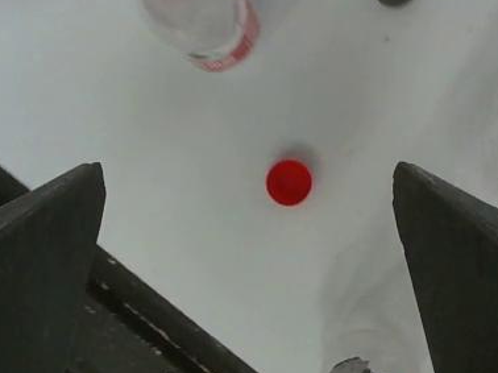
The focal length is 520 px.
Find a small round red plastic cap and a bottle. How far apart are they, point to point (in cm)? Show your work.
Small round red plastic cap: pixel (289, 177), depth ≈ 36.7 cm
Bottle: pixel (198, 8), depth ≈ 26.7 cm
Gap in the image plane ≈ 11.3 cm
Depth gap = 36.7 − 26.7 = 10.0 cm
Straight-line distance = √(gap in the image plane² + depth gap²) = √(11.3² + 10.0²) = 15.1 cm
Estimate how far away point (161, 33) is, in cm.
29.7
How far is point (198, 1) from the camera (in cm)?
26.3
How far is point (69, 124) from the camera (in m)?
0.411
